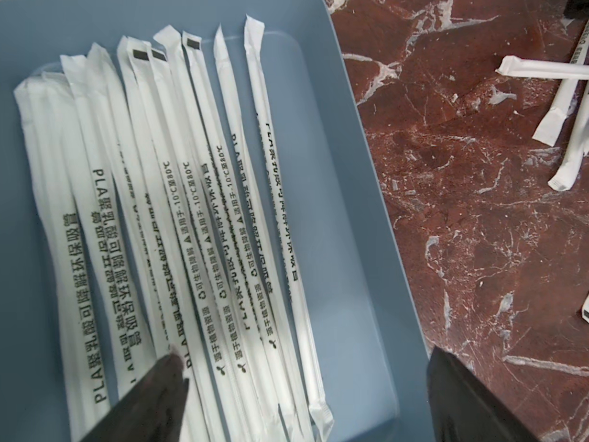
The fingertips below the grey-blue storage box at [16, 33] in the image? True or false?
true
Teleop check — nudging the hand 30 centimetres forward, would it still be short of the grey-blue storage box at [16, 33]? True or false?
false
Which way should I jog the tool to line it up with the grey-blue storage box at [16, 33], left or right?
left
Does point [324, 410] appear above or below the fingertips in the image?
below
